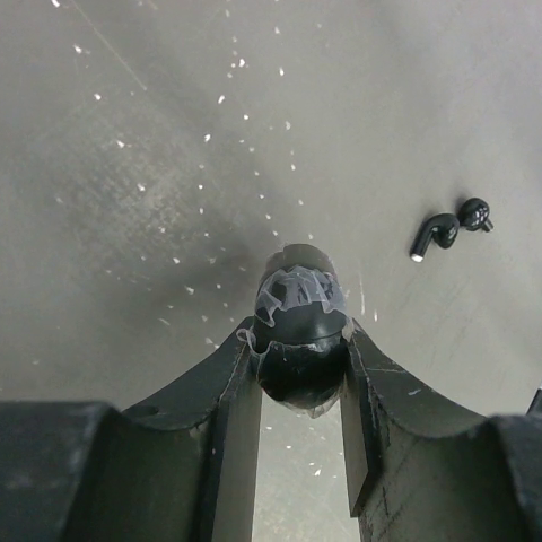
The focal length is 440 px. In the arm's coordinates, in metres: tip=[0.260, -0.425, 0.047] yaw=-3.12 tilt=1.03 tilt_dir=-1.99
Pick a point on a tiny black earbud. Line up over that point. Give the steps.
Tiny black earbud: at (439, 228)
Going straight down, the gripper lands at: (257, 321)
Offset right in the picture ≈ 0.102 m
Offset up in the picture ≈ 0.042 m
Picture right, in the arm's axes = (cos(yaw), sin(yaw)) = (cos(-3.12), sin(-3.12)) = (-1.000, -0.022)
Picture up, in the arm's axes = (-sin(yaw), cos(yaw)) = (0.022, -1.000)
Move = offset right · picture right + offset up · picture up = 0.102 · (-1.000, -0.022) + 0.042 · (0.022, -1.000) = (-0.101, -0.044) m
Target = tip + move = (0.260, -0.425) + (-0.101, -0.044) = (0.159, -0.469) m
Distance to move = √((-0.101)² + (-0.044)²) = 0.110 m
Lined up before the move (within 0.02 m)? 0.110 ≥ 0.02, so no
